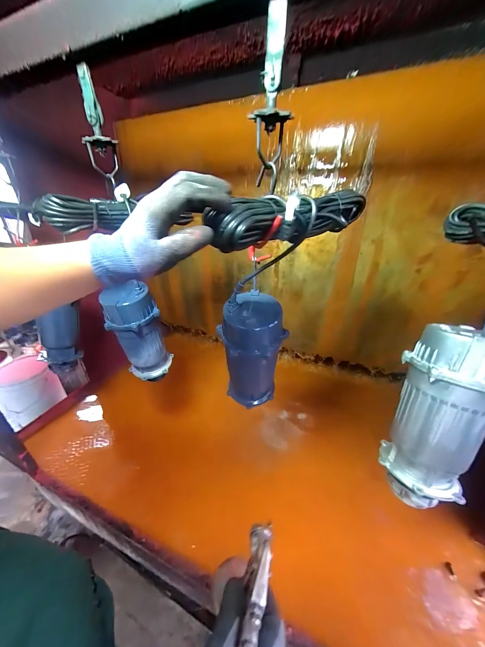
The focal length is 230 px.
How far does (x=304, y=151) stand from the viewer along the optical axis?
1032 mm

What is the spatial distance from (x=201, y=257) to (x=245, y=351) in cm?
90.5

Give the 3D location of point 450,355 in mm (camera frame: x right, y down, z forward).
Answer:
(362, 57, 421)

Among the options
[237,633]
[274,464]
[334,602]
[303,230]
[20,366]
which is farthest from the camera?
[20,366]

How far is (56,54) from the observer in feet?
1.465

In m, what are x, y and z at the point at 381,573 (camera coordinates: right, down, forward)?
(0.462, 0.838, 0.780)

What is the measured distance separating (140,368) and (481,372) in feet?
2.789

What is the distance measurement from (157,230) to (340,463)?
4.182 ft

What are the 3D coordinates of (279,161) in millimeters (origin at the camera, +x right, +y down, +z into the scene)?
(162, -735, 1088)

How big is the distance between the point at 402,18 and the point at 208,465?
1915 mm

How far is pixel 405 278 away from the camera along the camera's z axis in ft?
3.520

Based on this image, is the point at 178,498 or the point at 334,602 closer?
the point at 334,602

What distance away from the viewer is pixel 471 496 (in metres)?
0.847

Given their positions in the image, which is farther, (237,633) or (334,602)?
(334,602)

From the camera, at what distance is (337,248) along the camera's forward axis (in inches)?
44.09

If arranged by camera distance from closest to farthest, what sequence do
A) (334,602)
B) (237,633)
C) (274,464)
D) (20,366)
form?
(237,633) < (334,602) < (274,464) < (20,366)

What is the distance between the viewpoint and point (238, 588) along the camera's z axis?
25.3 centimetres

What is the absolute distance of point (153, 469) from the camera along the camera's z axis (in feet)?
3.517

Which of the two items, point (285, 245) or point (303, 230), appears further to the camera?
point (285, 245)

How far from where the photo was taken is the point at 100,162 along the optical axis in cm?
55.2

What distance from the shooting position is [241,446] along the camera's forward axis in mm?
1176

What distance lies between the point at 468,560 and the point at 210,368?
1326 millimetres

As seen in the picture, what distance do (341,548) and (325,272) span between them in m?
1.134
